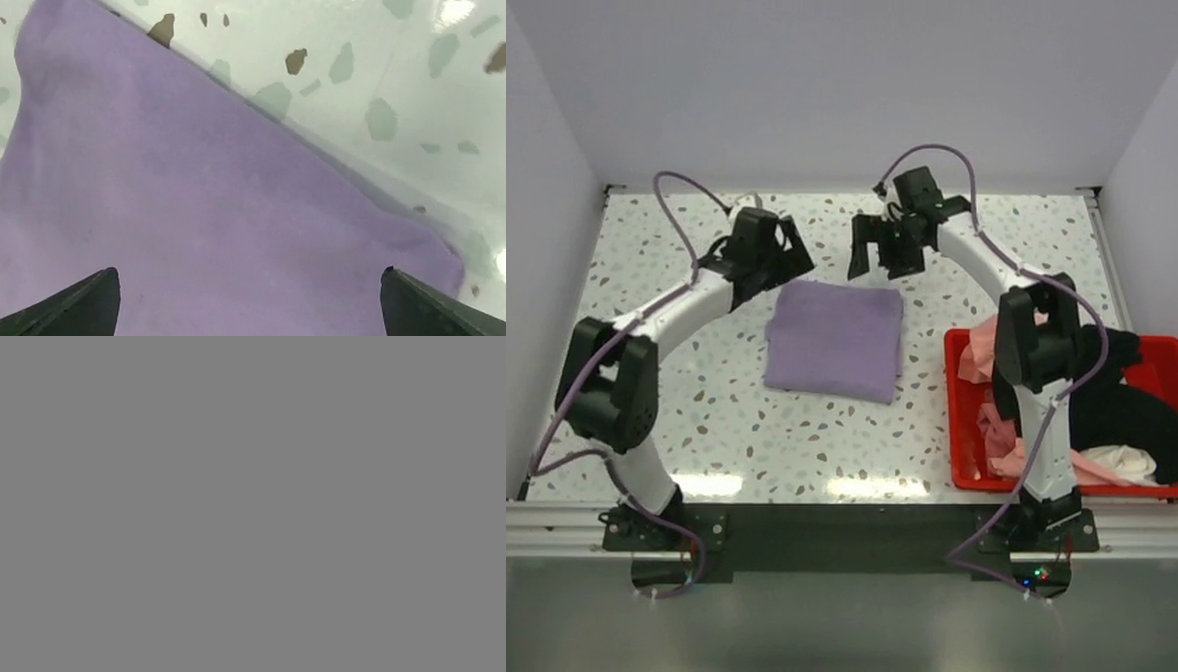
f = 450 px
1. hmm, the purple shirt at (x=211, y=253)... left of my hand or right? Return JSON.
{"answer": "left"}
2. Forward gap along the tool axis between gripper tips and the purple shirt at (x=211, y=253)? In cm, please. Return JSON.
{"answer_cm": 6.2}
